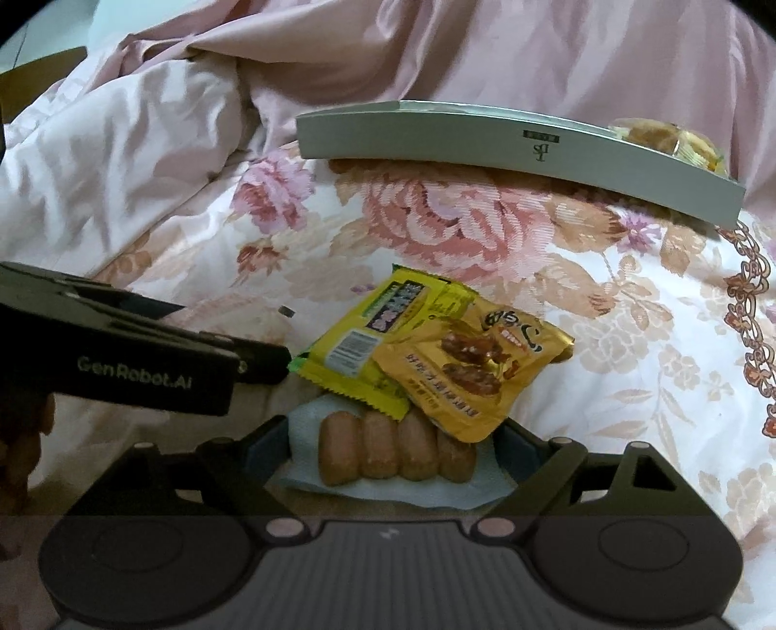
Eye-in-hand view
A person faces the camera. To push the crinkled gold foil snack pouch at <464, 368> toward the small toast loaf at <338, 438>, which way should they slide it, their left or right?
right
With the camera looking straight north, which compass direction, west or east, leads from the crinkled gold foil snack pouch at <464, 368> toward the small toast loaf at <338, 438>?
west
